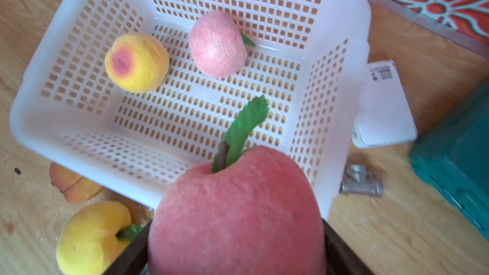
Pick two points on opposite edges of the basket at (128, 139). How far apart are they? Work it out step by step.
Real span ≈ 36.2 cm
Edges: (35, 51), (355, 114)
Apparent span = √((355 - 35)² + (114 - 51)²) = 326 px
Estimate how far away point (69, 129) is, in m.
0.256
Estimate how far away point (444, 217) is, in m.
0.251
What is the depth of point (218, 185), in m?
0.071
